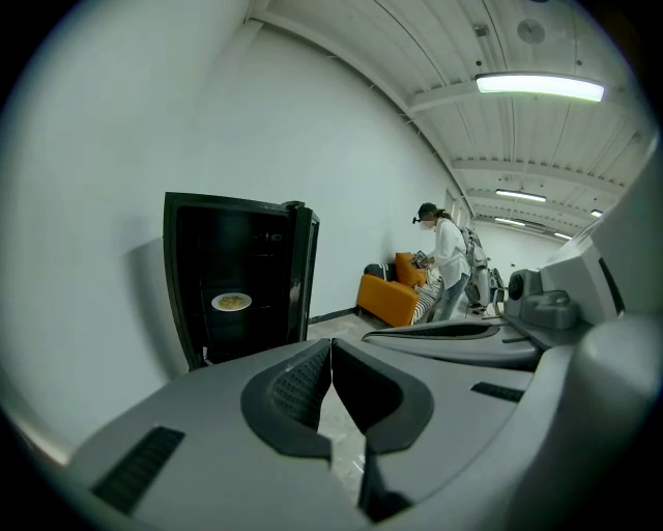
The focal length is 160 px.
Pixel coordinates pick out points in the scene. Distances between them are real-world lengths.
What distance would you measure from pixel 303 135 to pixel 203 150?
0.730 m

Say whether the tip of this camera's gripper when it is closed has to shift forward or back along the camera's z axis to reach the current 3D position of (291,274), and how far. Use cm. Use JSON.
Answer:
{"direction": "forward", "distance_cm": 38.1}

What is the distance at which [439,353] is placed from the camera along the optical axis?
0.228ft

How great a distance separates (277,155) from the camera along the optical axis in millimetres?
961

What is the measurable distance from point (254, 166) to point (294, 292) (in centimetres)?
95.1

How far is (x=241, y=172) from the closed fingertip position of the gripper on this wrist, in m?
1.178

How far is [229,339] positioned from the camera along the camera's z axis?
2.469ft

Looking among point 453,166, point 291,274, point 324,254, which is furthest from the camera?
point 453,166

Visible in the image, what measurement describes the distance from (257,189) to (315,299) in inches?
42.08

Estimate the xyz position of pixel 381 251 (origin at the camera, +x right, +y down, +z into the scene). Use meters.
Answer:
(0.620, -0.168, 1.887)

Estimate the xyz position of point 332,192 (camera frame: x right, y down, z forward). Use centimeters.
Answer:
(0.2, -63.7, 129.7)

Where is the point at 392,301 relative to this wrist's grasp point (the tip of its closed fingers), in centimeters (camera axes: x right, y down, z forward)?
(60.7, 31.7, 140.6)

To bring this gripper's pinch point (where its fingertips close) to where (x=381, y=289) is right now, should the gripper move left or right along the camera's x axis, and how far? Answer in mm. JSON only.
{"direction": "right", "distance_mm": 522}

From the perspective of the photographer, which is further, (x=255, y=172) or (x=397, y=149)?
(x=397, y=149)

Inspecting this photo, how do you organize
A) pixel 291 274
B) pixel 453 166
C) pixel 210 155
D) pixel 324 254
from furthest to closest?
1. pixel 453 166
2. pixel 324 254
3. pixel 210 155
4. pixel 291 274

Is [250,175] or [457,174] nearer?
[250,175]

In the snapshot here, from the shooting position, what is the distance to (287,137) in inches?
37.64

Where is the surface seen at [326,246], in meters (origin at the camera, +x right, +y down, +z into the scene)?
(-0.045, -0.169, 1.407)

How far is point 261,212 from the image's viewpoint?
1.402 feet

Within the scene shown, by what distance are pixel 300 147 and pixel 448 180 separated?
3387 millimetres

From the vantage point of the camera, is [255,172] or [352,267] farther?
[352,267]

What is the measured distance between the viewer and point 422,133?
1.869 metres

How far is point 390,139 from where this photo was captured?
1.527 meters

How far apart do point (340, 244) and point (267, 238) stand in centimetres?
101.9

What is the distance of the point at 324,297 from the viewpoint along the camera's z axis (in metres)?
1.553

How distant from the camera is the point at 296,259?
0.486m

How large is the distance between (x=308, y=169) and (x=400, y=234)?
4.909 feet
